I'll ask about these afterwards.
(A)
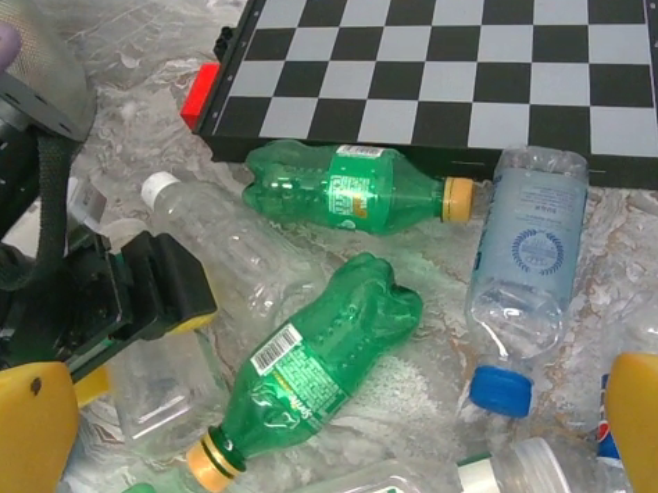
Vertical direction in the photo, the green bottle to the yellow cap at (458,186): up.
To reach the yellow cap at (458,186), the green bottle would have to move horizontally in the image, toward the right.
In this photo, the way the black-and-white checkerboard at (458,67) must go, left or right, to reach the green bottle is left.
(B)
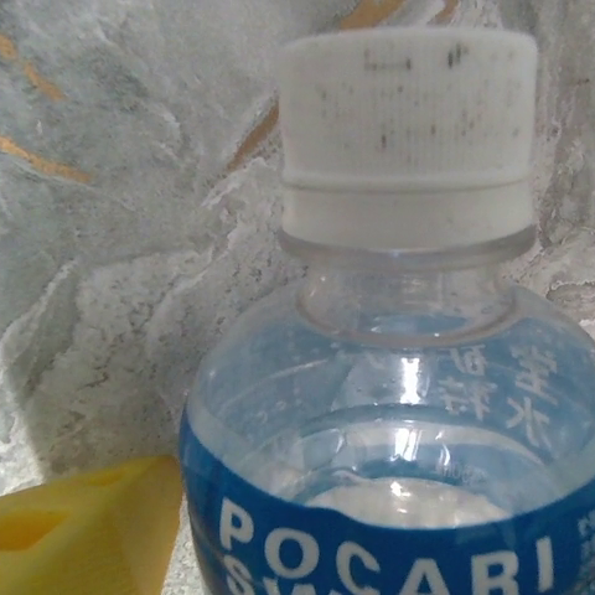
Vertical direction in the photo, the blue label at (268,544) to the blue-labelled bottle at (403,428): up.
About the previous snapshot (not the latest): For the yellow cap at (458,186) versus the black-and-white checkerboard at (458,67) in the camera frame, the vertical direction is down.
